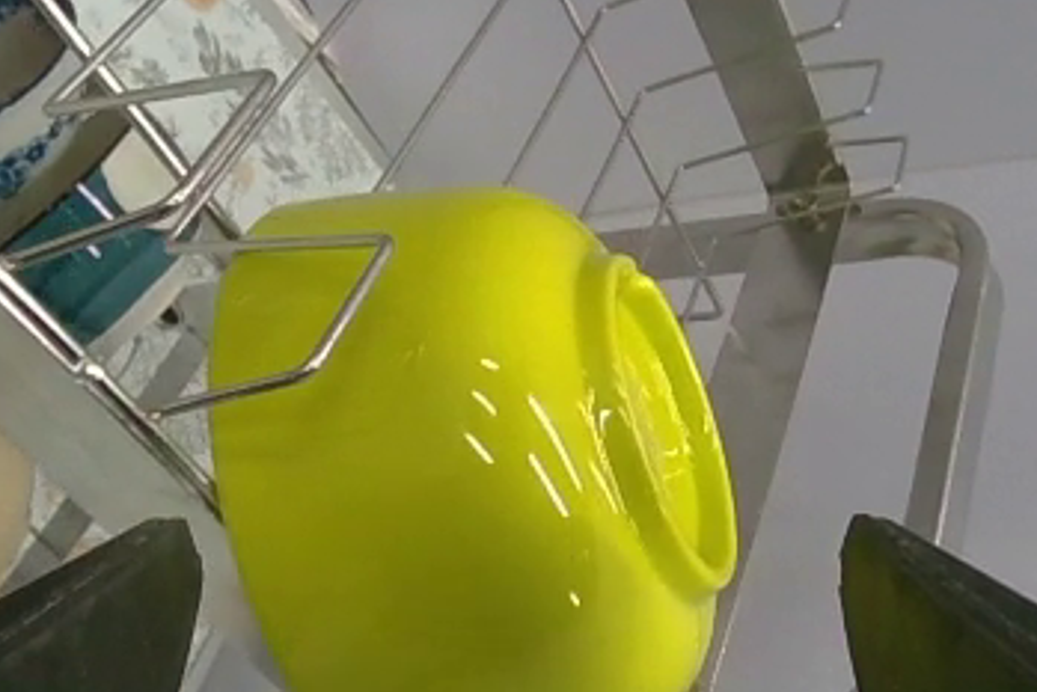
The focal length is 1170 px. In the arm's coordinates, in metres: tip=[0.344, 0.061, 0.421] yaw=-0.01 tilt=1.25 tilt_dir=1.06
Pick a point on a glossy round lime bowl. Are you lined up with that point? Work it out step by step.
Glossy round lime bowl: at (479, 518)
Spot straight below the gripper: (413, 533)
Offset right in the image ≈ 0.006 m
Offset up in the image ≈ 0.002 m
Image right, in the arm's axes = (cos(yaw), sin(yaw)) = (cos(-0.01), sin(-0.01)) = (1.000, -0.010)
Image up, in the arm's axes = (-sin(yaw), cos(yaw)) = (0.010, 1.000)
Move = offset right × image right + offset up × image up = 0.006 × (1.000, -0.010) + 0.002 × (0.010, 1.000) = (0.006, 0.002) m
Goal = tip + move = (0.344, 0.061) + (0.006, 0.002) = (0.350, 0.063) m
Distance to move = √(0.006² + 0.002²) = 0.006 m
Lined up (within 0.02 m)? 0.006 < 0.02, so yes
